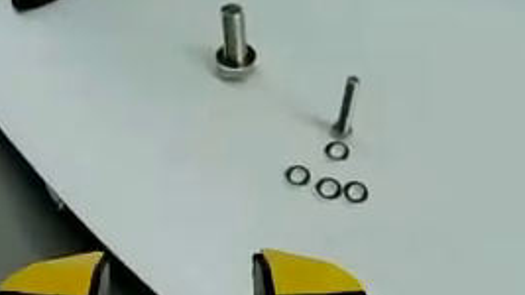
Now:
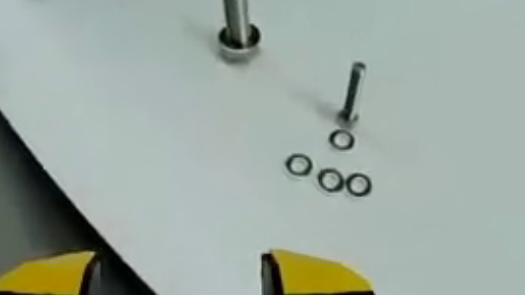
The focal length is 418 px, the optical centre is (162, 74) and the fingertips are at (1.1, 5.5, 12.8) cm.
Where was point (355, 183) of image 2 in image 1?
[352, 190]
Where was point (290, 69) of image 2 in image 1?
[285, 86]
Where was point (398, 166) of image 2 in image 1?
[390, 173]
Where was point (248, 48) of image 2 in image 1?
[244, 67]
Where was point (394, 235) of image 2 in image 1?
[389, 239]
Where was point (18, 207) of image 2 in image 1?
[18, 222]
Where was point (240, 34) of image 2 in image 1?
[237, 53]
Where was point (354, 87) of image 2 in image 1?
[348, 100]
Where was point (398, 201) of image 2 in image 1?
[391, 207]
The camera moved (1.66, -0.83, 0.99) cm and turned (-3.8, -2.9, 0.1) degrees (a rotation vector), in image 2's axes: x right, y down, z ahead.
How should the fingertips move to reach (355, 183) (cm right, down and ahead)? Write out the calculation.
Same point in image 1: (352, 190)
Lens distortion: too large to triangulate
Depth by eye ≈ 25.0 cm
Right of the camera ≈ 12.8 cm
Down from the camera ≈ 7.2 cm
Offset = (right, down, depth) - fingertips = (12.8, 7.2, 25.0) - (1.1, 5.5, 12.8) = (11.7, 1.7, 12.2) cm
Between the fingers? no
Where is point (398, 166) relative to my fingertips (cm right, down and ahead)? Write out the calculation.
Same point in image 1: (390, 173)
Lens distortion: too large to triangulate
Depth by eye ≈ 24.9 cm
Right of the camera ≈ 16.2 cm
Down from the camera ≈ 6.3 cm
Offset = (right, down, depth) - fingertips = (16.2, 6.3, 24.9) - (1.1, 5.5, 12.8) = (15.1, 0.8, 12.1) cm
Between the fingers? no
